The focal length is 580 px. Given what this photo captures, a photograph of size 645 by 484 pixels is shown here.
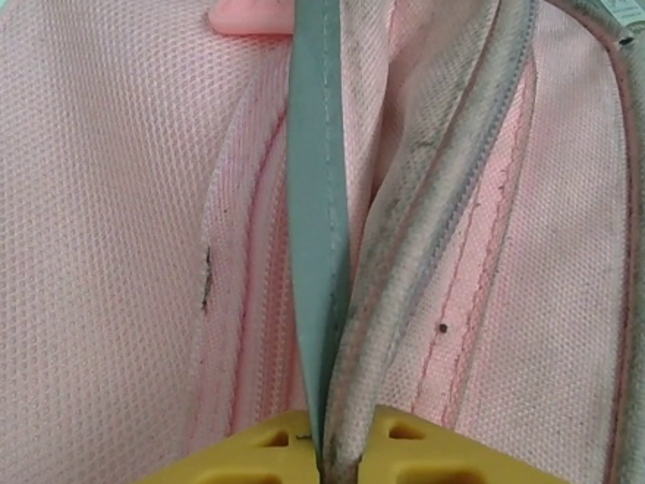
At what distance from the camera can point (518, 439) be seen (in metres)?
0.104

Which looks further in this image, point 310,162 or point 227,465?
point 310,162

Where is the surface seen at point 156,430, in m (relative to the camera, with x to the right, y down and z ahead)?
(-0.034, 0.038, 0.119)

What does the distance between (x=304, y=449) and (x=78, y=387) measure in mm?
65

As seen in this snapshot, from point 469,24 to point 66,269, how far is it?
0.100m

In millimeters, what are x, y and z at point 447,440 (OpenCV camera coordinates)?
(17, 27, 77)

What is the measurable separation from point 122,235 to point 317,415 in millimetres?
76

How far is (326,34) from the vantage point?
110mm

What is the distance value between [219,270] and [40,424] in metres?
0.047

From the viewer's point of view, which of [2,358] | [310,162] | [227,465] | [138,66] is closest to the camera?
[227,465]

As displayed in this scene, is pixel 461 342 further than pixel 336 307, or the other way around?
pixel 461 342

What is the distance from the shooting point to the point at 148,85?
0.464 feet

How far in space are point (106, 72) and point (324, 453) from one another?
11.3 cm

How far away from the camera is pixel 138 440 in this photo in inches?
4.63

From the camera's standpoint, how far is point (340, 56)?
4.24 inches

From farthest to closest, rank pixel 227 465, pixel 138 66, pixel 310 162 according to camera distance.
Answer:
pixel 138 66, pixel 310 162, pixel 227 465

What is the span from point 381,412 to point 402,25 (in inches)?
3.09

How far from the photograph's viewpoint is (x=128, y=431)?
118 millimetres

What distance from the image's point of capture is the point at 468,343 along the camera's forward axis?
0.111 metres

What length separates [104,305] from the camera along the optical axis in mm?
128

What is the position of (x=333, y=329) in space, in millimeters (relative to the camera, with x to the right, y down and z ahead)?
(2, 13, 84)

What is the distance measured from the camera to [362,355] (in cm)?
7.8

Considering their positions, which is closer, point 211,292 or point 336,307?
point 336,307
